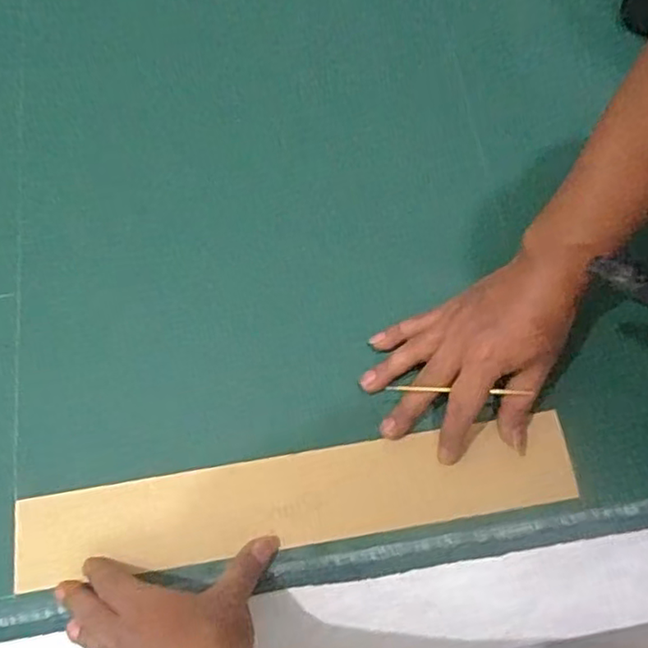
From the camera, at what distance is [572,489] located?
0.462 meters

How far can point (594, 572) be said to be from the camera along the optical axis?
1.462ft

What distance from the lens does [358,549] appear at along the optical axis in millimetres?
457

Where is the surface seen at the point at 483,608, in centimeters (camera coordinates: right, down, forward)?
(11.1, 19.8, 44.3)

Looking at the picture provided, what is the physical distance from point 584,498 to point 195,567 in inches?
11.28

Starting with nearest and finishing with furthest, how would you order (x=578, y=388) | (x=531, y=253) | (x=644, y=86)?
(x=644, y=86), (x=531, y=253), (x=578, y=388)

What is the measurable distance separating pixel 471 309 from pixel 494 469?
0.397 ft

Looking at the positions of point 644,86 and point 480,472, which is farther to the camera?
point 480,472

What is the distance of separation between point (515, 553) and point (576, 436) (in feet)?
0.323

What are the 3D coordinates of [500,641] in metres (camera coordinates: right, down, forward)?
(0.121, 0.218, 0.436)

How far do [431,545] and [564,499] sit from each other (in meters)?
0.103

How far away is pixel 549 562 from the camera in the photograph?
1.475 feet

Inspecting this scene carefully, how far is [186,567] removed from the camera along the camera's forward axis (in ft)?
1.520

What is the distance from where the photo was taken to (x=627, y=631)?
43.2cm

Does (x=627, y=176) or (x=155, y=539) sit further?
(x=155, y=539)

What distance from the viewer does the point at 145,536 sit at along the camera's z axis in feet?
1.542

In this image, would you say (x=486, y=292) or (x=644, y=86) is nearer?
(x=644, y=86)

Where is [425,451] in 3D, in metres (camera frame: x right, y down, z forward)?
(0.077, 0.096, 0.478)

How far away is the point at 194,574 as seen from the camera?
18.16 inches

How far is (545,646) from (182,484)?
279mm

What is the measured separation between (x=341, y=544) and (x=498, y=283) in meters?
0.219

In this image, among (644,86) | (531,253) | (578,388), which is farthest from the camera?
(578,388)

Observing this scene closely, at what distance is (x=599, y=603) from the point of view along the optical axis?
1.441 feet
